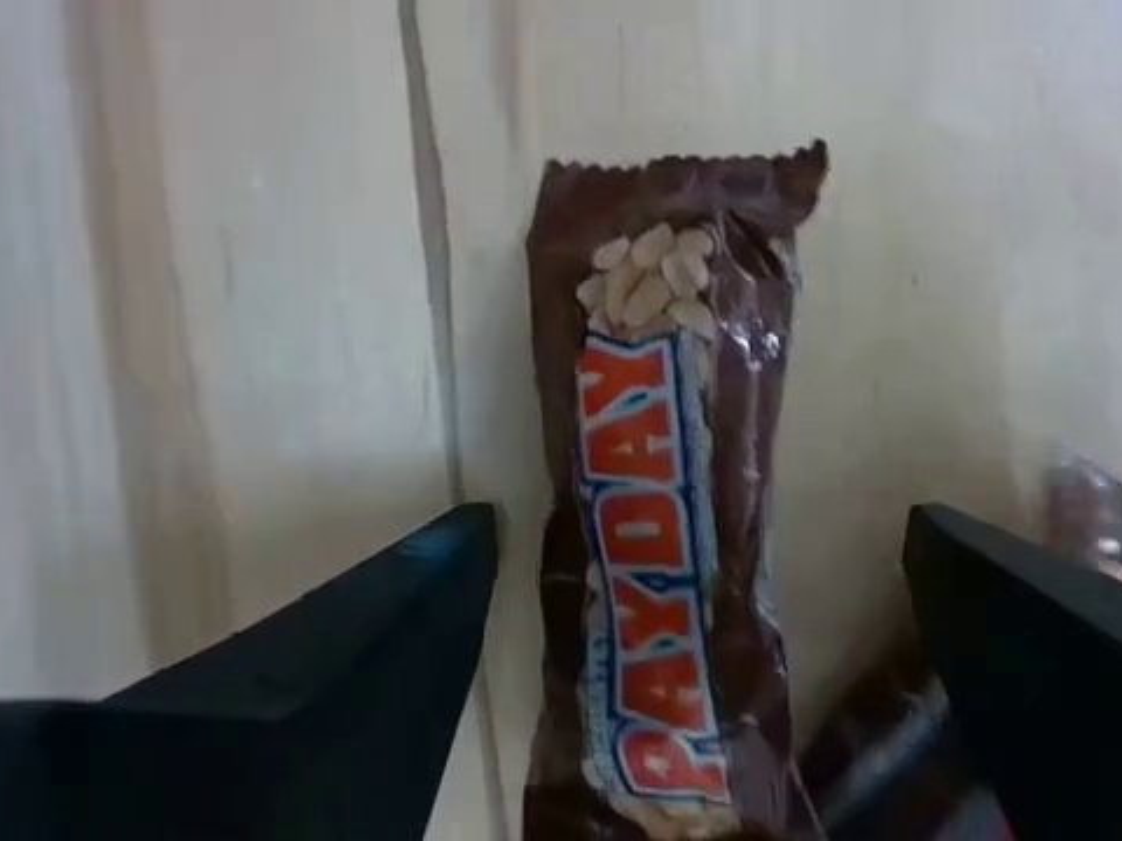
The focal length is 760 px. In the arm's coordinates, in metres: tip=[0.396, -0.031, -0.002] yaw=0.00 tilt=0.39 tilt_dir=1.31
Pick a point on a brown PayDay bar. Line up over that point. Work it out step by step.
Brown PayDay bar: pixel (662, 237)
Going straight down, the gripper lands at: (721, 552)
Error right in the picture ≈ -0.010 m
Error up in the picture ≈ 0.040 m
Picture right, in the arm's axes = (cos(yaw), sin(yaw)) = (cos(0.00), sin(0.00)) = (1.000, 0.000)
Picture up, in the arm's axes = (-sin(yaw), cos(yaw)) = (0.000, 1.000)
Move = error right × picture right + error up × picture up = -0.010 × (1.000, 0.000) + 0.040 × (0.000, 1.000) = (-0.010, 0.040) m
Target = tip + move = (0.396, -0.031) + (-0.010, 0.040) = (0.386, 0.009) m
Distance to move = √((-0.010)² + 0.040²) = 0.041 m
Lined up before the move (within 0.02 m)? 0.041 ≥ 0.02, so no
